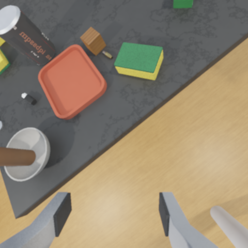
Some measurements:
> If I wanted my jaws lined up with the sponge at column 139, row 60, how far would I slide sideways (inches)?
1.2 right
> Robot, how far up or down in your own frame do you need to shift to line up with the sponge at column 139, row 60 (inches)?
5.7 up
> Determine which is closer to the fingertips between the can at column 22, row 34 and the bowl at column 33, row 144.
bowl
